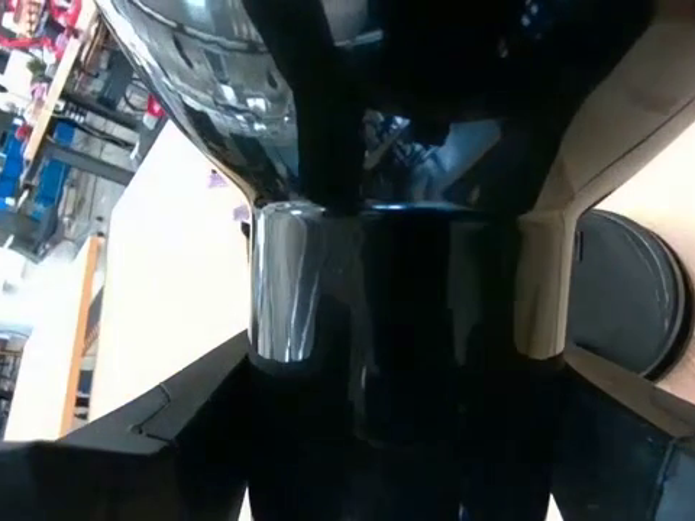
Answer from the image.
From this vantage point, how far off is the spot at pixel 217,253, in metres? Roughly 0.786 m.
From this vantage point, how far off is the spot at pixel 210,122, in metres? Roughly 0.068 m.
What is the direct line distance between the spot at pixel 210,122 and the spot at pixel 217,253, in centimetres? Roughly 74.5 cm.
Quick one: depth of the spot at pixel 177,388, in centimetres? Roughly 7.3 cm.
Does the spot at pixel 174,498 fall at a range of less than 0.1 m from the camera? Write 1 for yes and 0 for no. 1
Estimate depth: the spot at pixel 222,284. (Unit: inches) Roughly 29.4 in.
